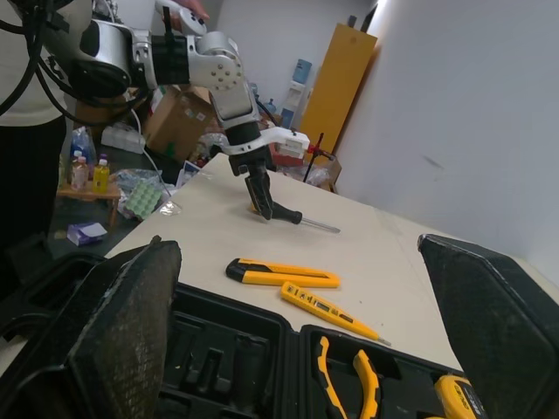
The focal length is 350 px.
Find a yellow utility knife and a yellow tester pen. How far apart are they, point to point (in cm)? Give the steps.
Yellow utility knife: at (247, 271), depth ~ 35.7 cm
Yellow tester pen: at (317, 305), depth ~ 34.6 cm
Offset in the image plane ~ 7.9 cm
Depth offset = 35.7 - 34.6 = 1.1 cm
Distance = sqrt(offset in the image plane**2 + depth offset**2) = sqrt(7.9**2 + 1.1**2) = 8.0 cm
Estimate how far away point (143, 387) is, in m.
0.07
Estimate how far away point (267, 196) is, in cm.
48.8
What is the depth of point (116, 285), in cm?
6.5
